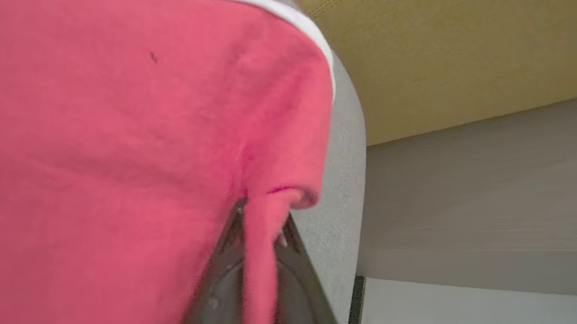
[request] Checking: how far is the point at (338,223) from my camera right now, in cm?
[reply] 26
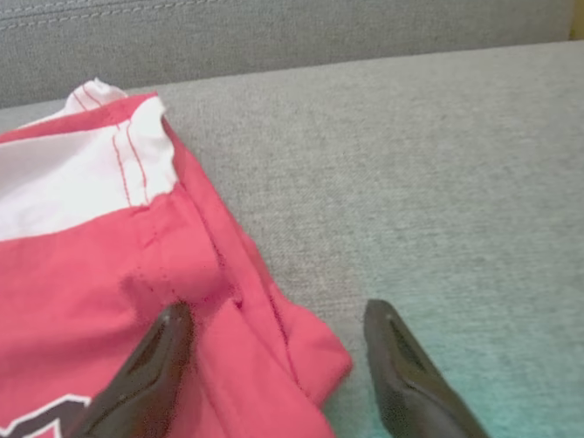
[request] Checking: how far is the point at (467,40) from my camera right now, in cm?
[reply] 30
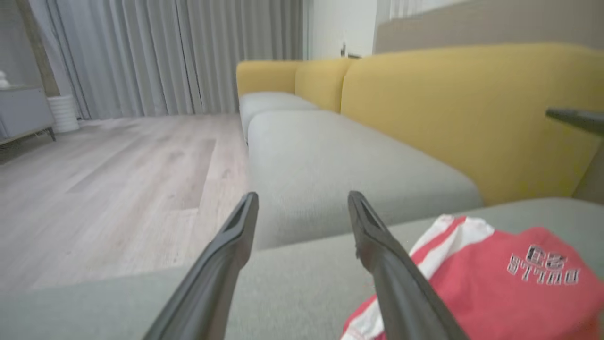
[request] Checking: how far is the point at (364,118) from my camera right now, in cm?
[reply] 122
